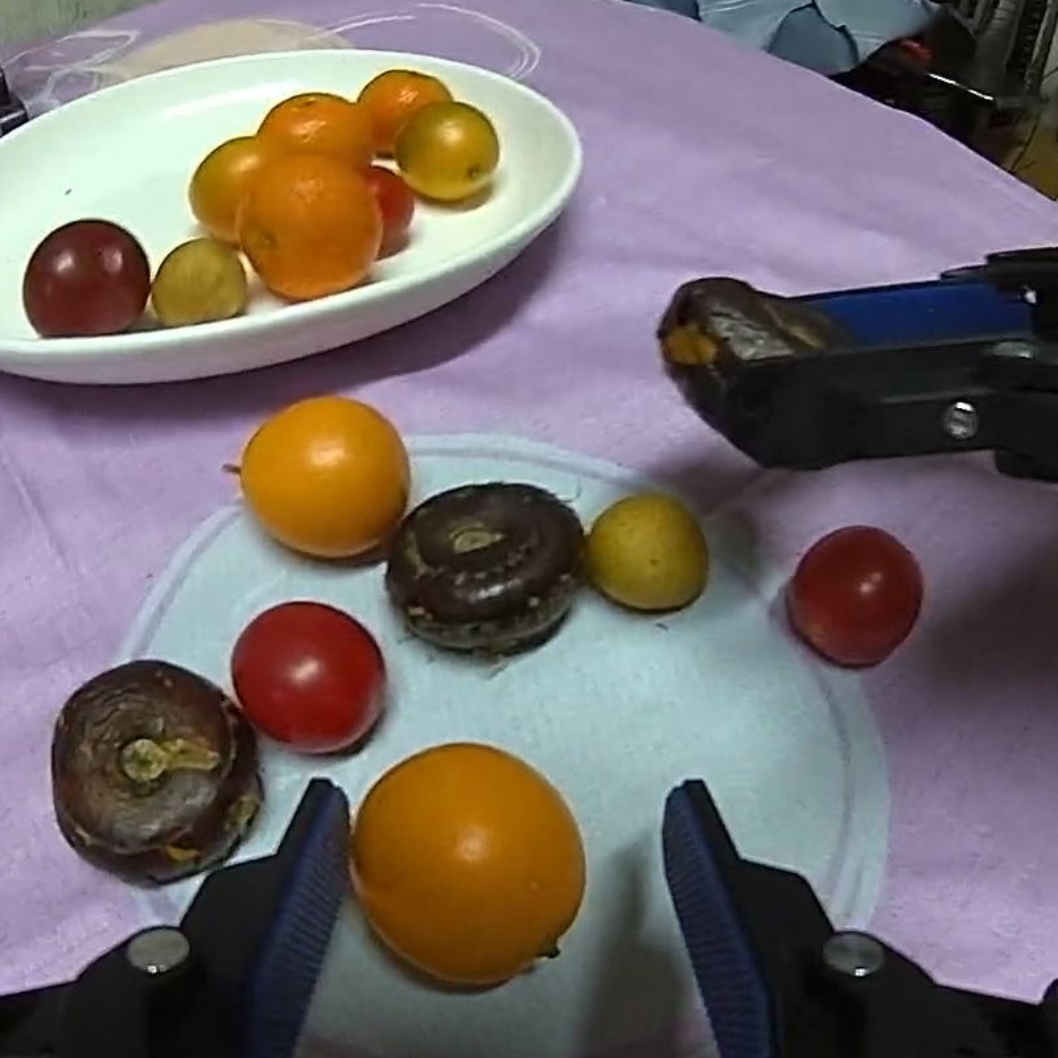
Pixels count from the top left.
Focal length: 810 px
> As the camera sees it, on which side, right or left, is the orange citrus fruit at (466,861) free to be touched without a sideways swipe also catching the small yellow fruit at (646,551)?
left
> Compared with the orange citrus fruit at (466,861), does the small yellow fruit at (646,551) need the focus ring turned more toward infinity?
yes
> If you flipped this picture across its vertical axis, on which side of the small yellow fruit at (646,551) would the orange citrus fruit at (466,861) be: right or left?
right
